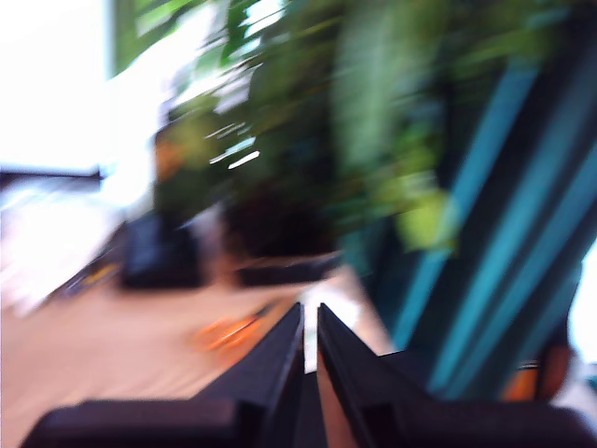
Operator: What's the distance from my viewpoint to the plant at 373,140? Tell me briefly.
Robot: 40.4 centimeters from the camera.
Operator: what is distance of the spot at pixel 279,315 to the camera
Tell me briefly.
Robot: It's roughly 45.7 centimeters from the lens.
Operator: I'd like the distance from the camera to the spot at pixel 75,162. Tell me briefly.
Robot: The camera is 39.1 centimeters from the spot at pixel 75,162.
Operator: What's the camera's distance to the spot at pixel 4,235? Tell me briefly.
Robot: I'd say 48.1 centimeters.
Operator: Tell me the distance from the viewpoint to the spot at pixel 326,128. Tell me briefly.
Robot: About 38.7 centimeters from the camera.
